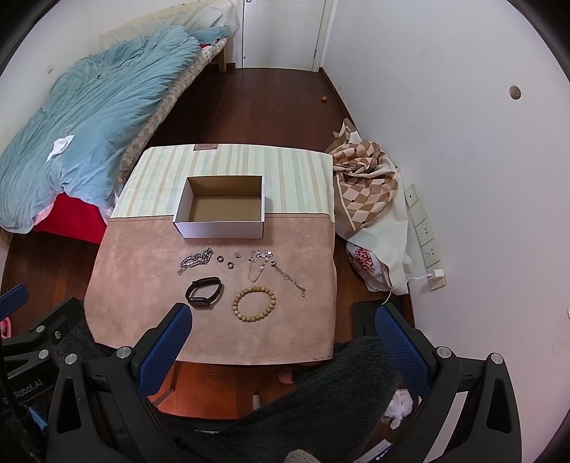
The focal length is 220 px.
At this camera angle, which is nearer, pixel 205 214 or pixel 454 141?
pixel 205 214

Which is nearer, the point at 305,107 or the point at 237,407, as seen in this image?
the point at 237,407

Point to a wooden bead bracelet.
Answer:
[254, 300]

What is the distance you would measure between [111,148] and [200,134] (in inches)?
35.99

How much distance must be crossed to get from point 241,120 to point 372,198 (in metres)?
1.076

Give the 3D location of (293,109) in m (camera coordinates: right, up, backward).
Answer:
(0.078, 1.021, -1.476)

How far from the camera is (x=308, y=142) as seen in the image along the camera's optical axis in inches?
51.38

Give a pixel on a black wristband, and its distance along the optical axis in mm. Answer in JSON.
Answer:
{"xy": [204, 291], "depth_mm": 411}

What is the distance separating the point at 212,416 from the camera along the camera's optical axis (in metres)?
0.611

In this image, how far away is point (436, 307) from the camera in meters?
0.649

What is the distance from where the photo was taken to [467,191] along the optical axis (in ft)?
1.663

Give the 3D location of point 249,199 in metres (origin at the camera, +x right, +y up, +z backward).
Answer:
(-0.080, 0.101, -0.513)

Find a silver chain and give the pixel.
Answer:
(195,260)

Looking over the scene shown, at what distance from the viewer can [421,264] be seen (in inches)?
29.86

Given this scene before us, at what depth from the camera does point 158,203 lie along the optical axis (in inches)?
19.25

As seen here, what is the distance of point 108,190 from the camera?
19.07 inches

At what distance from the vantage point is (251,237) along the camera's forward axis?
0.469 metres

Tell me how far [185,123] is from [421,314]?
5.921 feet

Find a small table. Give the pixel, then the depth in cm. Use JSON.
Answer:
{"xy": [142, 285], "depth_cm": 39.7}

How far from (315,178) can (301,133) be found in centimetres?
96.2

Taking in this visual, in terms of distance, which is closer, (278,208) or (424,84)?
(278,208)

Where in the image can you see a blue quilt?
(89,107)
